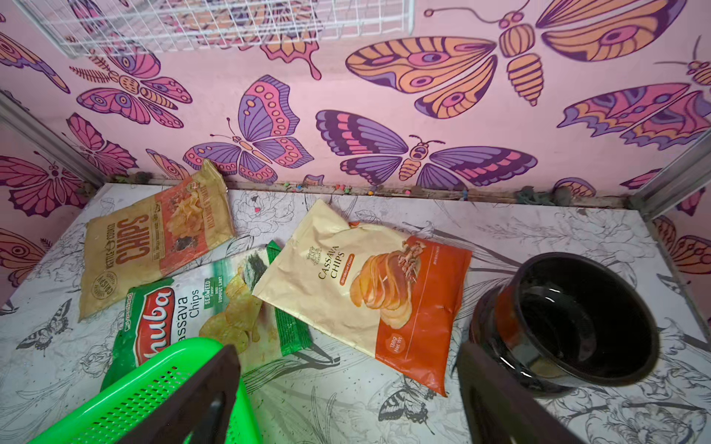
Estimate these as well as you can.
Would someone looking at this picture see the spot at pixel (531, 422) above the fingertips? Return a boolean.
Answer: false
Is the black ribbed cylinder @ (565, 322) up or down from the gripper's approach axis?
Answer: down
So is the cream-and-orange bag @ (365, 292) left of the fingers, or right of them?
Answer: right
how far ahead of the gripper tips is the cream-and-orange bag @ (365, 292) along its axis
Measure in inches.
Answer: about 9.1 in
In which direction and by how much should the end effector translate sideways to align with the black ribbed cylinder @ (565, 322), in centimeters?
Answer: right 20.0 cm
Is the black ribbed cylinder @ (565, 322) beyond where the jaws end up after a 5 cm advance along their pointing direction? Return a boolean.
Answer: true
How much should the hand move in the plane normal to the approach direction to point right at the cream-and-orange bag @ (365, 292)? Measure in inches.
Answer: right 0.9 in, down 7.0 in
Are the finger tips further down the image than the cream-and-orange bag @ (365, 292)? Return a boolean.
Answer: true
